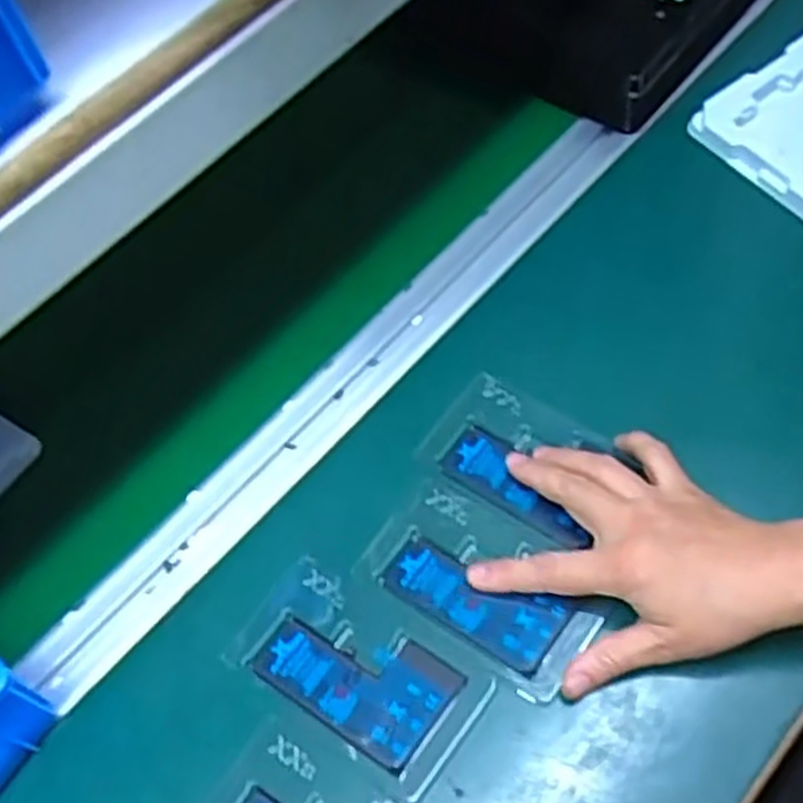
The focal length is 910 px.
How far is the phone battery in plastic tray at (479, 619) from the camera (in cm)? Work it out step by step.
Edges: (382, 529), (573, 658)
Actual span ≈ 12.3 cm
Apparent span = √((573 - 382)² + (658 - 529)²) = 230 px
Distance from the camera = focal length · actual span / apparent span = 910 · 12.3 / 230 = 48.7 cm
